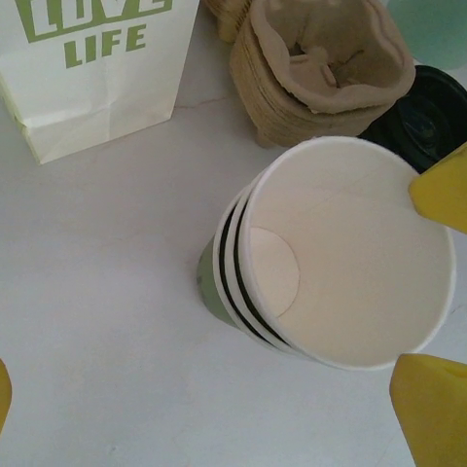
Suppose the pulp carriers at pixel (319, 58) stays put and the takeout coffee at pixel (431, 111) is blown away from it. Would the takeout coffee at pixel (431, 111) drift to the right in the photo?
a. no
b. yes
b
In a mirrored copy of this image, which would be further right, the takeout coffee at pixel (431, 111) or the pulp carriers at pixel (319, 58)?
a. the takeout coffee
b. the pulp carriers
b
